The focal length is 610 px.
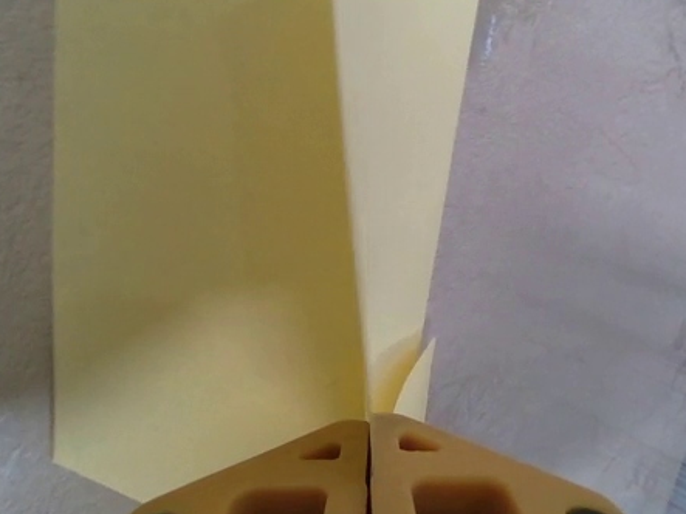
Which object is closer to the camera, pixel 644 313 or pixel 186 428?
pixel 186 428

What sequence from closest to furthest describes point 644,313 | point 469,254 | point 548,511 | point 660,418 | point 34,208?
point 548,511 < point 34,208 < point 469,254 < point 644,313 < point 660,418

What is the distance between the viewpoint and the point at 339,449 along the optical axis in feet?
0.267

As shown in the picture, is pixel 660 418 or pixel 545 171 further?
pixel 660 418

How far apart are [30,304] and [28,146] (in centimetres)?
2.4

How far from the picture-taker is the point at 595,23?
0.188 m

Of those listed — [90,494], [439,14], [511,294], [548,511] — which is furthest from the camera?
[511,294]

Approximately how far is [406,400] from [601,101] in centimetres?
12.6

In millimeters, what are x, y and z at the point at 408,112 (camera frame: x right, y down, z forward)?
(15, -33, 137)

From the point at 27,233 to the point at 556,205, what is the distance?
17.2cm

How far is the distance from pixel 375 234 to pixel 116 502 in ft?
0.250

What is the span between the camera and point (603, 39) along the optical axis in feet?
0.641

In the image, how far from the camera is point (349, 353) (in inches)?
5.93

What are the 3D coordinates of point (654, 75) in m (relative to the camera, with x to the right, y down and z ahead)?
(0.127, -0.074, 0.238)

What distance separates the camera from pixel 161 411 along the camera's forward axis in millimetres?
115

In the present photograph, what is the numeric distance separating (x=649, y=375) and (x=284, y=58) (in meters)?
0.368

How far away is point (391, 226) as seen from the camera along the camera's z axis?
14.6 cm

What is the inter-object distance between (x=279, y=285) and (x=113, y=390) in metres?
0.038

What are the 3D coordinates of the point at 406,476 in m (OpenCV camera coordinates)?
(0.008, 0.026, 0.073)

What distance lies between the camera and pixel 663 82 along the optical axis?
0.248 m

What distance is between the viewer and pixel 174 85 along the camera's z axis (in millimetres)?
96

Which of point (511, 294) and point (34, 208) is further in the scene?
point (511, 294)

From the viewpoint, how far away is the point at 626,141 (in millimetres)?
238
